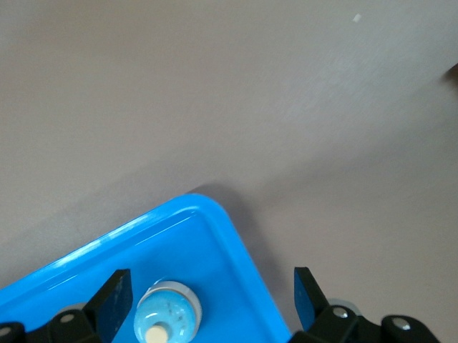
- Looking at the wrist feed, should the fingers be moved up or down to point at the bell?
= down
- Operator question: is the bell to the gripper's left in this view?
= yes
